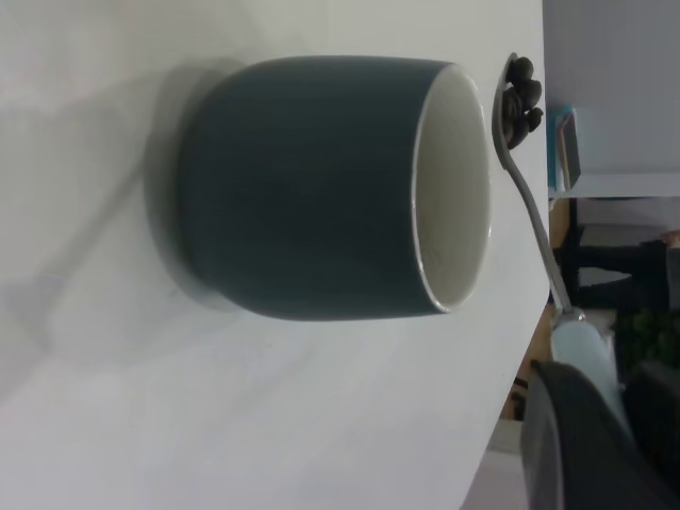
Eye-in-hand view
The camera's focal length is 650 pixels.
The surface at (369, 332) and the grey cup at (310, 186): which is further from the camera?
The surface at (369, 332)

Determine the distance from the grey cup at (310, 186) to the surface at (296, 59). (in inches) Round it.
~2 in

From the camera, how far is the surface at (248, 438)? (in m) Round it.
~0.27 m

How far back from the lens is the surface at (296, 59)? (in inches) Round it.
~9 in

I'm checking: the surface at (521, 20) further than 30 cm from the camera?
Yes

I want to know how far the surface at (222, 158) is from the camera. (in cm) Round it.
~21 cm

